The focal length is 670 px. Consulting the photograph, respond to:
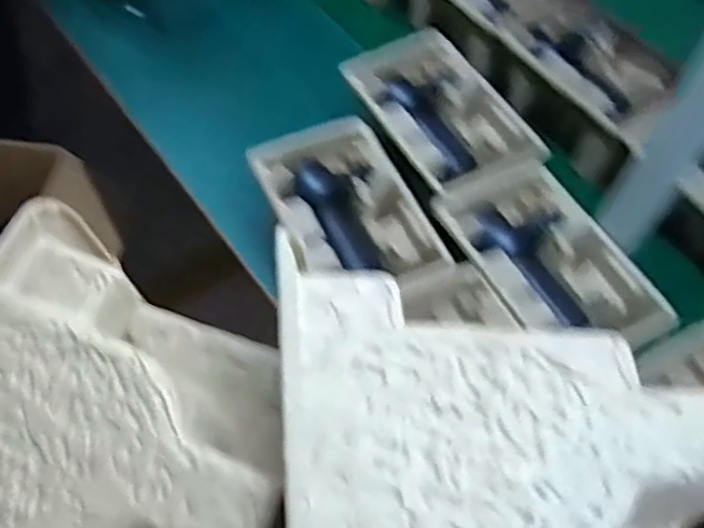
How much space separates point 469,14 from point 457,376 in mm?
861

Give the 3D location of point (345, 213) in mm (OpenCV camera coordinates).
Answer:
(-10, -54, 767)

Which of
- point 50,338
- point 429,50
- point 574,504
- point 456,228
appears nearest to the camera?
point 574,504

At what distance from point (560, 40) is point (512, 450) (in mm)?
884

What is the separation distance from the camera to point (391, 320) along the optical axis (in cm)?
17.8

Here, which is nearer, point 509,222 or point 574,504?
point 574,504

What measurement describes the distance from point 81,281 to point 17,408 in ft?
0.137

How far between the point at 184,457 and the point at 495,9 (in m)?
0.893

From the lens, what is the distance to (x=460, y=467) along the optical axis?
0.500 feet

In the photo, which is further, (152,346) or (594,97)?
(594,97)

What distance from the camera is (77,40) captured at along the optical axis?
3.703ft

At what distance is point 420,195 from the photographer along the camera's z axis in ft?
2.429

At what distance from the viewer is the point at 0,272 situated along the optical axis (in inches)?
7.46

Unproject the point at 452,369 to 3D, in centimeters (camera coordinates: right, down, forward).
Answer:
(2.4, 2.6, 16.6)

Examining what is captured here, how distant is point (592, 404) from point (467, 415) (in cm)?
3.0

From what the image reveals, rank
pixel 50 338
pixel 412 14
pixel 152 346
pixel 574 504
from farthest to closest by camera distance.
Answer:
pixel 412 14, pixel 152 346, pixel 50 338, pixel 574 504

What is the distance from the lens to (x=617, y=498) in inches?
5.90

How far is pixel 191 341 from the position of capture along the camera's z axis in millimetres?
216

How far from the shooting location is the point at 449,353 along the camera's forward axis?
0.168 metres

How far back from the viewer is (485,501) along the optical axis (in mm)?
148

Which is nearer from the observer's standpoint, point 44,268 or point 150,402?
point 150,402

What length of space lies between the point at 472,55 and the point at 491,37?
0.109 feet

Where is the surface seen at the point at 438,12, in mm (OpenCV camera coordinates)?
(117, -350, 994)
